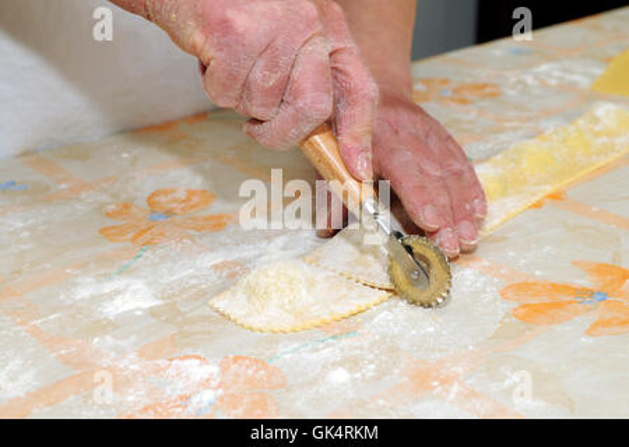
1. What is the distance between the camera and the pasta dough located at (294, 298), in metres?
0.537 metres
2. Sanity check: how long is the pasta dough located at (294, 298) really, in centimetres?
9.0 centimetres
